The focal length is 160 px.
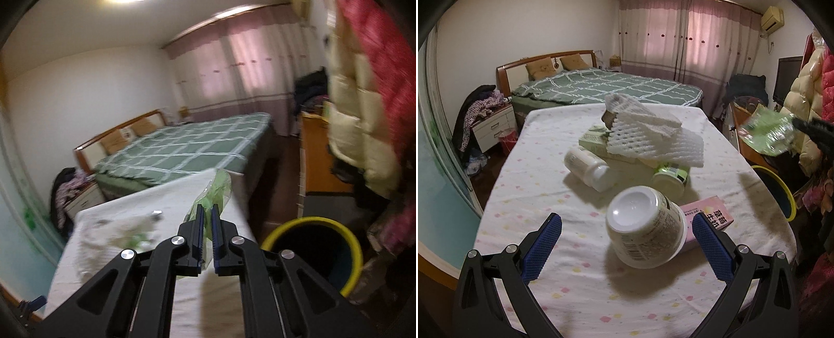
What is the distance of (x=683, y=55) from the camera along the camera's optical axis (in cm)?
224.3

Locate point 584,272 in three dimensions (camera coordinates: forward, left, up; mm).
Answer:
(157, 47, -120)

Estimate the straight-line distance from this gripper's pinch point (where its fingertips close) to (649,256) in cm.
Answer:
5.5

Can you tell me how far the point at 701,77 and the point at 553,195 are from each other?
3.106 meters

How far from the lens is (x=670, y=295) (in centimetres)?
13.8

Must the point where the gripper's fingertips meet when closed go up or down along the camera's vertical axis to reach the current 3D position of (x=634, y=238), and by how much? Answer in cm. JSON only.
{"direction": "down", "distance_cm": 2.3}

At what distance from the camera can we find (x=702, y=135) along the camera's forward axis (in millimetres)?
420

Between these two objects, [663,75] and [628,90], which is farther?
[663,75]

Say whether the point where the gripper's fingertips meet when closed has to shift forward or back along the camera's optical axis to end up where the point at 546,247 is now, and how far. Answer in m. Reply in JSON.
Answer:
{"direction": "back", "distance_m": 0.050}

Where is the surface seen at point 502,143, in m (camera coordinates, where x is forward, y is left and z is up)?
(1.403, 1.383, 0.311)

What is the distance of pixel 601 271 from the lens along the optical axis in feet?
0.523

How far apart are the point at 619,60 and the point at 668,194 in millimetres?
3651

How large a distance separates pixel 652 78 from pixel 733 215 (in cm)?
238.9

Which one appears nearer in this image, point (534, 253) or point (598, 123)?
point (534, 253)

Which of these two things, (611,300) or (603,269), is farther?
(603,269)

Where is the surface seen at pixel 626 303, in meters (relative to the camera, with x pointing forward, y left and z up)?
(0.131, -0.002, -0.146)

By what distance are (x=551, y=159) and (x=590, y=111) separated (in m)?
0.230

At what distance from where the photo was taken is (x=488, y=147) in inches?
53.40

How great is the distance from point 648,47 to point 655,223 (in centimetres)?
348.0

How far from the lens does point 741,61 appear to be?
5.809 ft

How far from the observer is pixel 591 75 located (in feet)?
6.914

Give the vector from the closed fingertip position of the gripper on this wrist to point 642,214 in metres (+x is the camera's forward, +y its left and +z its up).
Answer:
(0.009, -0.017, -0.004)

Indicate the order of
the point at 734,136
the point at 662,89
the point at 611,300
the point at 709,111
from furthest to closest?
the point at 709,111 → the point at 662,89 → the point at 734,136 → the point at 611,300

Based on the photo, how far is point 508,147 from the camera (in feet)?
4.733

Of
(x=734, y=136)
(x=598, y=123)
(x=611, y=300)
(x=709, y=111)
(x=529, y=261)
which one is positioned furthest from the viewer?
(x=709, y=111)

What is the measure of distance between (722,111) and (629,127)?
2.994 m

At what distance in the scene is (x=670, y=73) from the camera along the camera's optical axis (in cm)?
257.5
